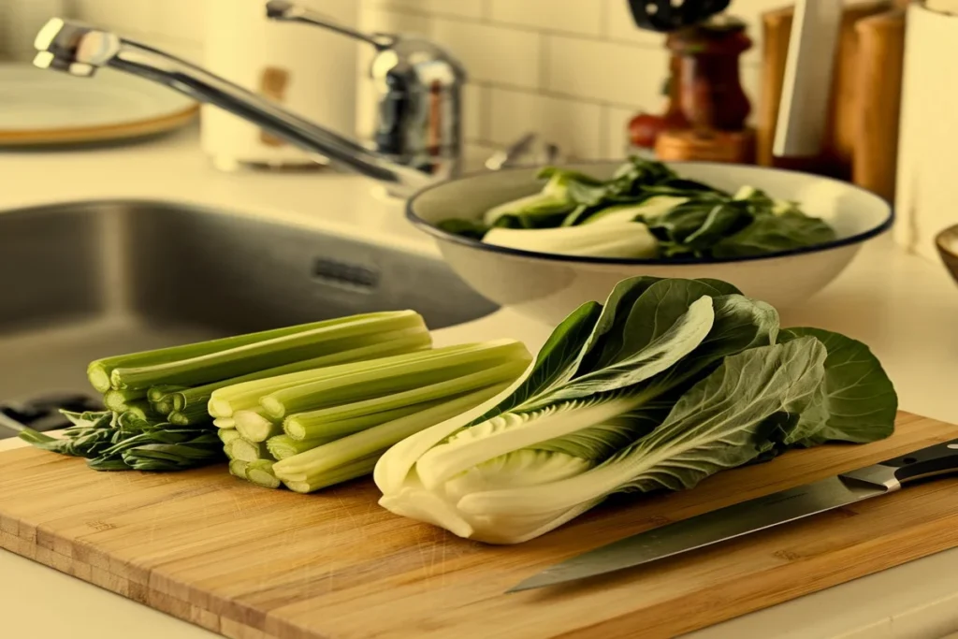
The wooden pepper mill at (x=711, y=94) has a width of 0.05 meters.
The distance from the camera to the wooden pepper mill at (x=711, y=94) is 1.68 meters.
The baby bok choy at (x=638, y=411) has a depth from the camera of 1.09 meters.
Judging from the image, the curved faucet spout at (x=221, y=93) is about 0.30 meters long.
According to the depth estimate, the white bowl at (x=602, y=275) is 1.29 meters from the camera.
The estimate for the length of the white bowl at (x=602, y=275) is 0.27 meters.
